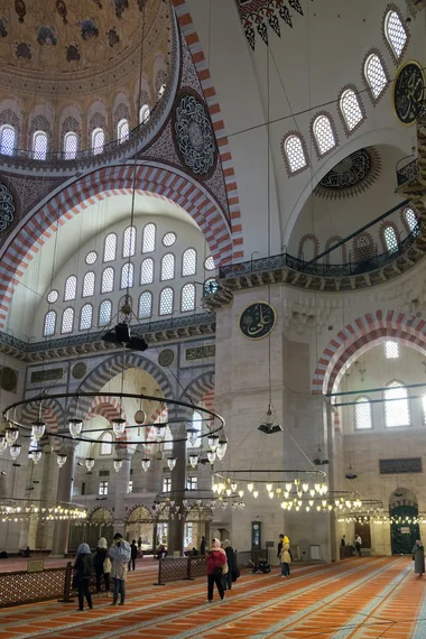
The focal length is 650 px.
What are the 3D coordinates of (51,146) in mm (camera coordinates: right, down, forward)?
(-4971, -5315, 19859)

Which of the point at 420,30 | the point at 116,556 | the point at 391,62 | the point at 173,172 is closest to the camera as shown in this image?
the point at 116,556

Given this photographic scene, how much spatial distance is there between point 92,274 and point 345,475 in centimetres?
1002

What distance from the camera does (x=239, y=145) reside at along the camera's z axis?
1489 cm

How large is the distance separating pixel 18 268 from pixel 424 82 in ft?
46.0

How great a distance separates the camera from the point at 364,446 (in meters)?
20.6

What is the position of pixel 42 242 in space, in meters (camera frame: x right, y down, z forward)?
(-5.21, -2.34, 19.72)

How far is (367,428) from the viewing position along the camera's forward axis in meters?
20.8

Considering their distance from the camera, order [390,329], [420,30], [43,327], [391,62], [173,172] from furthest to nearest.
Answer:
[43,327] → [173,172] → [390,329] → [391,62] → [420,30]

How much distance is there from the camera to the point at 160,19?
55.6 ft

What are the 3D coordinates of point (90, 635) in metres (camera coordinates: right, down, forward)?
(-1.03, 2.66, 5.46)

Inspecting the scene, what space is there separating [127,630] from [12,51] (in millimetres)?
18526

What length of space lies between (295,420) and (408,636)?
8.58 m

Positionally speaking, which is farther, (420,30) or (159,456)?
(159,456)

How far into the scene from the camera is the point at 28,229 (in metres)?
19.4

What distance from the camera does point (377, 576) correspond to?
37.2 feet

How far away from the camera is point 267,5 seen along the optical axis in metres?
13.2

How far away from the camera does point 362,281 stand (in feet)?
46.8

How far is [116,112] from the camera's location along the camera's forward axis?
63.4ft

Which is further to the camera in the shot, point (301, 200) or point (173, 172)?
point (173, 172)

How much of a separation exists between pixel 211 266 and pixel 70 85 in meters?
7.25

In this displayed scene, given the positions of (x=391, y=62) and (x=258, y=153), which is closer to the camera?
(x=391, y=62)

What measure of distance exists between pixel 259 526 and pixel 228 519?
83 centimetres
